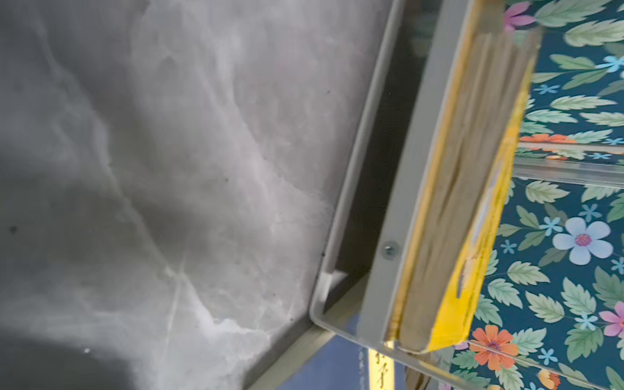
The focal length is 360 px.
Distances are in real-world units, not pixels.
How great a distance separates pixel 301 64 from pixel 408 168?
63 millimetres

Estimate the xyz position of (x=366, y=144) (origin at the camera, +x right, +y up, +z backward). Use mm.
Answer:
(24, 21, -175)

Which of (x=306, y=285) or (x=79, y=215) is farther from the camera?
(x=306, y=285)

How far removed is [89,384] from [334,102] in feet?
0.41

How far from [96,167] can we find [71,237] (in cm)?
1.4

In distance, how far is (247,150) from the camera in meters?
0.11

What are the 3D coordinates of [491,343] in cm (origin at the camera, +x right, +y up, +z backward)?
(39.1, -31.1, -81.9)

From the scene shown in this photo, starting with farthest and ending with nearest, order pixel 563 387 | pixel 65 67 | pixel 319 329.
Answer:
pixel 563 387 → pixel 319 329 → pixel 65 67

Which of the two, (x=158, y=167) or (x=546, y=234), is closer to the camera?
(x=158, y=167)

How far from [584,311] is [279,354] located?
2.773 ft

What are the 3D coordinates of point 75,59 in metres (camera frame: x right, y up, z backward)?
(-0.045, 0.024, -0.064)

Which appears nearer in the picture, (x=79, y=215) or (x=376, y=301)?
(x=79, y=215)

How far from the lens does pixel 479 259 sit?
0.21 metres

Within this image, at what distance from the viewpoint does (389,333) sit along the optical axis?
0.15m

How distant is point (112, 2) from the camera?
0.228ft

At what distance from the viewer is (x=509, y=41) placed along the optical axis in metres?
0.18

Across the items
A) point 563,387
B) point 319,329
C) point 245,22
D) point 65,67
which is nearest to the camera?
point 65,67

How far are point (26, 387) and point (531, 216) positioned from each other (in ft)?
3.09

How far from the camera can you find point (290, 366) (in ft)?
0.46

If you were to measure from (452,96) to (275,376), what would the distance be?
13.3 centimetres

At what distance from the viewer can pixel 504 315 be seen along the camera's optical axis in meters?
0.82

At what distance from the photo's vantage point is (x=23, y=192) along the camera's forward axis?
58mm

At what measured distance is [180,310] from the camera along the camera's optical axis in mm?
94
